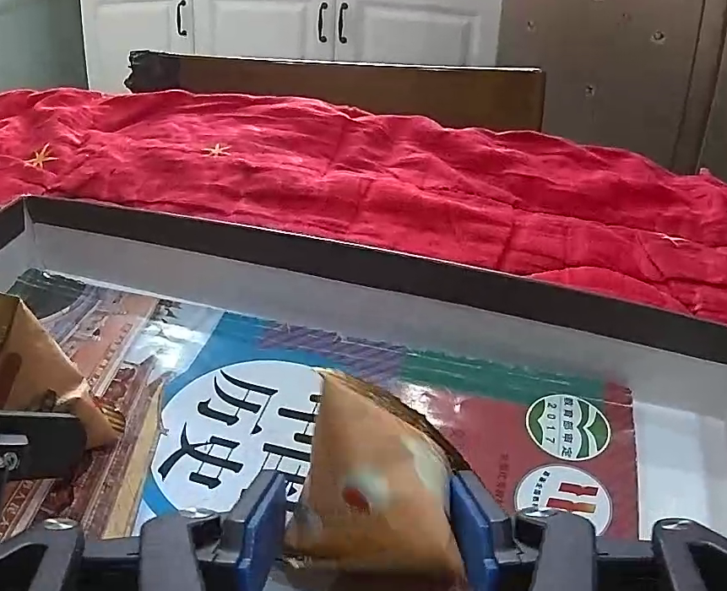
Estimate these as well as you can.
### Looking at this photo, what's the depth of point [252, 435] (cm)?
19.4 centimetres

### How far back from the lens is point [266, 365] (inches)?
8.7 inches

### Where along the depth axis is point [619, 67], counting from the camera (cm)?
110.4 centimetres

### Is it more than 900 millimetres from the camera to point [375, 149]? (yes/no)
No

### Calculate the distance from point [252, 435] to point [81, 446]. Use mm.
54 millimetres

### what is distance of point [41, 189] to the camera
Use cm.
36.3 centimetres

